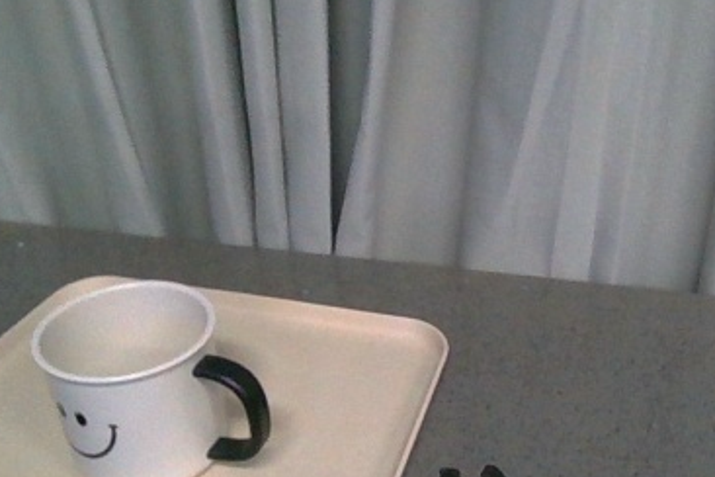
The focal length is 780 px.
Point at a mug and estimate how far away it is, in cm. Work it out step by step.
Location: (120, 442)
Edges: (59, 418), (219, 355)
Apparent size = sqrt((219 - 59)^2 + (418 - 355)^2) = 172 px
Physical size ≈ 8.7 cm
Distance = focal length * physical size / apparent size = 780 * 8.7 / 172 = 39.5 cm
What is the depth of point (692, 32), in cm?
52.3
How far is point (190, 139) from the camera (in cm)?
65.6
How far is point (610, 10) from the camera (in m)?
0.493
